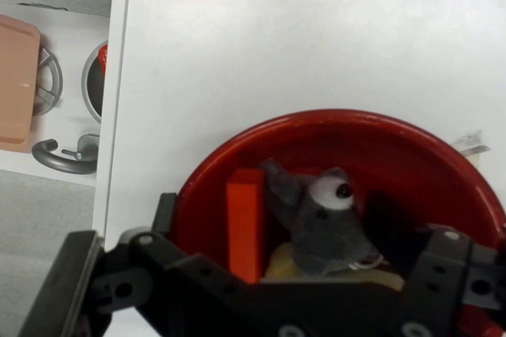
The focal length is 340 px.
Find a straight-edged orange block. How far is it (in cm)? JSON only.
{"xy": [245, 224], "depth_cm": 17.1}
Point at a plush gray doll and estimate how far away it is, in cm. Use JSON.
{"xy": [326, 238], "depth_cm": 16.3}
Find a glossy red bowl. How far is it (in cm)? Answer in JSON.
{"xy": [407, 158], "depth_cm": 16.6}
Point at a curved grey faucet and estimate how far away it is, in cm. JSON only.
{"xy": [67, 164], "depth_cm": 47.8}
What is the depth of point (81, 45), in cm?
59.7
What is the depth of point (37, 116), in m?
0.630
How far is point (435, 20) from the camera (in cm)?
18.5
